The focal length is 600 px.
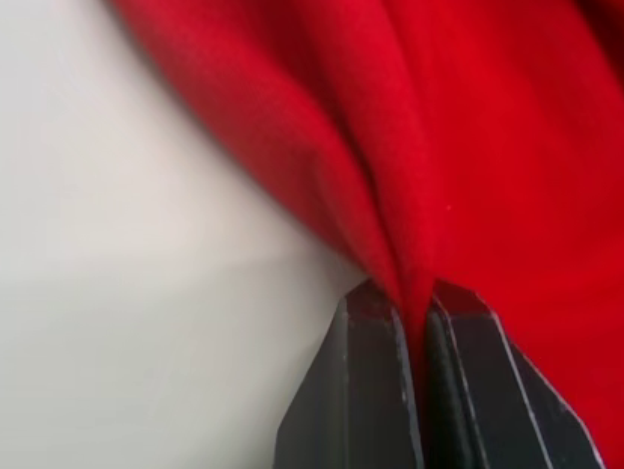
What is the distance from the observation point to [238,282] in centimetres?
9.6

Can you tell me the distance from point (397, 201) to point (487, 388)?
0.099 ft

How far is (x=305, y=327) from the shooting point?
0.312 feet

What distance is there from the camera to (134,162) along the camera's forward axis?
10.0cm

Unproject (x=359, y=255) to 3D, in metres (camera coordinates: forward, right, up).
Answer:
(0.084, 0.007, -0.003)

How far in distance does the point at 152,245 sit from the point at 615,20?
0.117 meters

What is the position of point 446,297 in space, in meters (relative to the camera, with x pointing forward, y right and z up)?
(0.076, 0.018, -0.008)

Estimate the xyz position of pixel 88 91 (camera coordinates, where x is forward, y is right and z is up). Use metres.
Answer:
(0.102, -0.038, 0.024)

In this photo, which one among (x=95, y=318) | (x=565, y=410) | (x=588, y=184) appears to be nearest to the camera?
(x=565, y=410)

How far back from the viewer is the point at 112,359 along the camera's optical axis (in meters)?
0.087

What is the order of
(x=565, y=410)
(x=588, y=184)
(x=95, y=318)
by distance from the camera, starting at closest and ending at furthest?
(x=565, y=410) < (x=95, y=318) < (x=588, y=184)

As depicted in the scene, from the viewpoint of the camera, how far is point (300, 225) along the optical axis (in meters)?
0.098

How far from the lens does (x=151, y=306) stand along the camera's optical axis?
0.091m

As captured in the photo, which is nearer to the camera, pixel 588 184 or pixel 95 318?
pixel 95 318

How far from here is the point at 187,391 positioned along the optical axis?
8.8 centimetres

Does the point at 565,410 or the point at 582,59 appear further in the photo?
the point at 582,59

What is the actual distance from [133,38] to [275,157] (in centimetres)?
3.5

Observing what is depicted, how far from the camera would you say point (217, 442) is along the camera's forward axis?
8.5 centimetres

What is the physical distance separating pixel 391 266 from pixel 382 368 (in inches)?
0.76

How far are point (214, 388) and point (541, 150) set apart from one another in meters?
0.081

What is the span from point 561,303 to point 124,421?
0.241 feet

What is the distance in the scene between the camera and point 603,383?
93 mm
